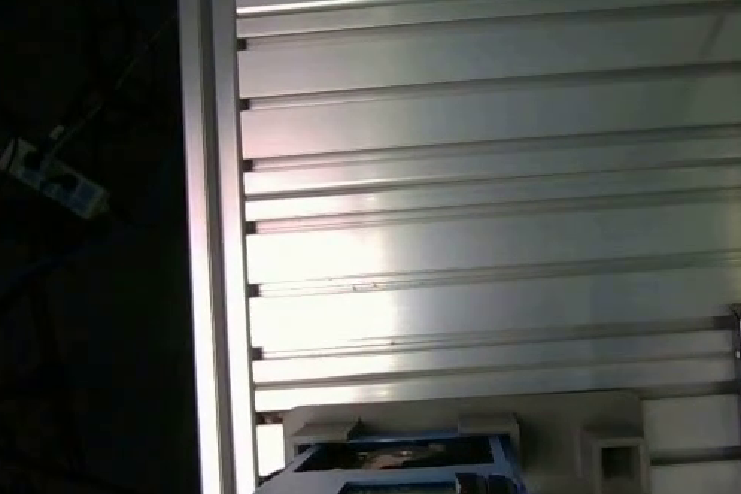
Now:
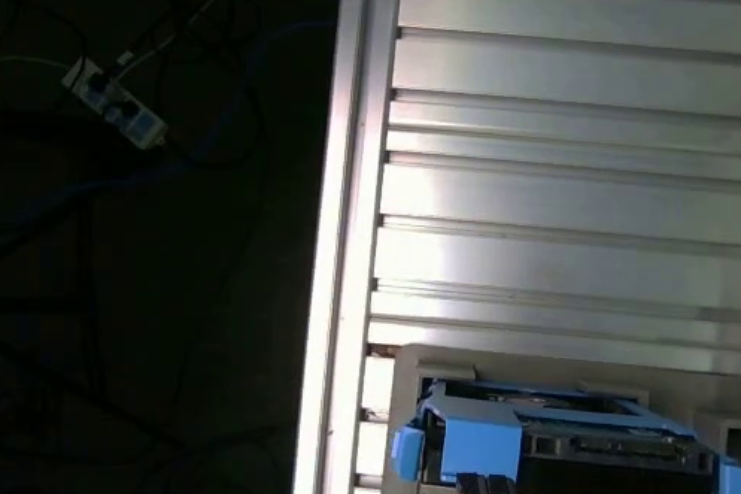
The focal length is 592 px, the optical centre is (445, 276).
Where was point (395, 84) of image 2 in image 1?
[247, 155]
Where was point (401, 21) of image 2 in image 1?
[244, 93]
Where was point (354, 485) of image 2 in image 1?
out of view
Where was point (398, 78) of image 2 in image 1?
[250, 149]
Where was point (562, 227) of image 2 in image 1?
[429, 270]
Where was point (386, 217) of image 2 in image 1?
[259, 285]
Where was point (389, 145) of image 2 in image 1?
[250, 216]
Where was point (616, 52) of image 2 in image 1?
[456, 90]
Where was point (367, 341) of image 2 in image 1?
[255, 410]
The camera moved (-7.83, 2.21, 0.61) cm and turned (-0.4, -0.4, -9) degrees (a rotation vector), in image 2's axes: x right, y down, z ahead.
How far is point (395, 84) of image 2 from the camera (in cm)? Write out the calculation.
In image 1: (247, 155)
Lens distortion: small
With the camera's turn undone = (247, 155) rotated by (0.4, 0.4, 9) degrees = (273, 122)
Disparity in x = 273 - 395 = -122 px
Pixels from centre = 273 - 445 = -172 px
Depth = (focal length × move right - pixels from centre × move ahead) / disparity = (592 × (-7.83) - (-172) × 0.61) / (-122) = (-4635.36 - (-104.92)) / (-122) = -4530.44 / (-122) = 37.1 cm
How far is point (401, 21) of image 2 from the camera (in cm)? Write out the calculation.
In image 1: (244, 93)
Lens distortion: small
With the camera's turn undone = (244, 93) rotated by (0.4, 0.4, 9) degrees = (280, 60)
Disparity in x = 280 - 401 = -121 px
Pixels from centre = 280 - 445 = -165 px
Depth = (focal length × move right - pixels from centre × move ahead) / disparity = (592 × (-7.83) - (-165) × 0.61) / (-121) = (-4635.36 - (-100.65)) / (-121) = -4534.71 / (-121) = 37.5 cm
